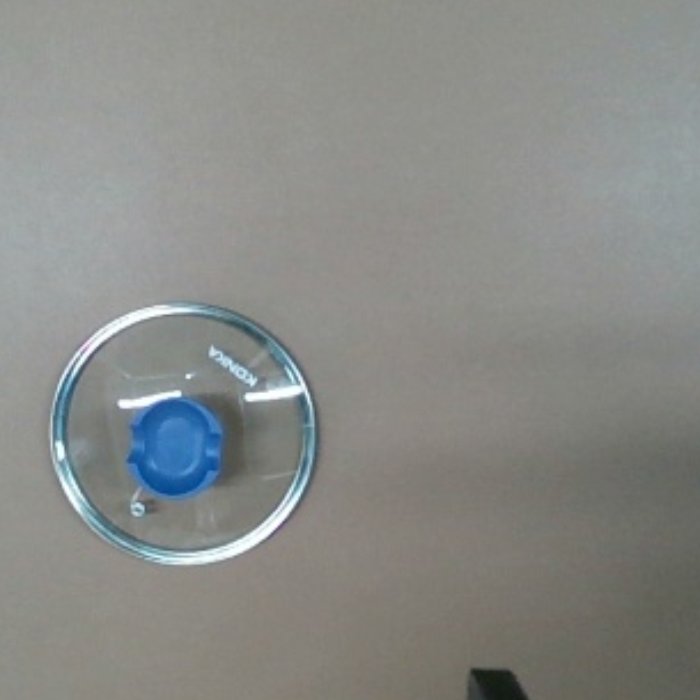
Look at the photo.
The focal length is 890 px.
Prompt: Planning a pinch grasp on the lid at (187,414): how wide is it?
Options: 0.17 m | 0.25 m | 0.12 m
Response: 0.17 m

Prompt: please estimate depth for the lid at (187,414)
Options: 0.53 m | 0.81 m | 0.35 m | 0.23 m
Response: 0.53 m

